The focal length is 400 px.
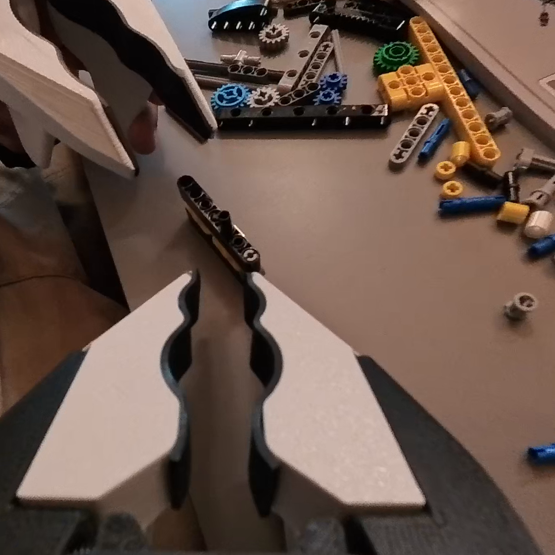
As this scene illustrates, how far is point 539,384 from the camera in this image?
0.483ft

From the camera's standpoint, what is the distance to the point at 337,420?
0.253 ft

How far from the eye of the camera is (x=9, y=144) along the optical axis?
8.19 inches

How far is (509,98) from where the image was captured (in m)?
0.209

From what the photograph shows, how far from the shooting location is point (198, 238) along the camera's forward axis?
0.186m

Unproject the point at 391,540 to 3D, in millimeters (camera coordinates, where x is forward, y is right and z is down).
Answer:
(58, 16, 39)

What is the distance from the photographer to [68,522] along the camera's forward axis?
53 mm

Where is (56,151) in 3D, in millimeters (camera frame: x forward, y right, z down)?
(233, -136, -75)

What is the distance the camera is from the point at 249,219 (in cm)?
19.0

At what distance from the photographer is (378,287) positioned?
0.169 m

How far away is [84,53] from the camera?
184 millimetres
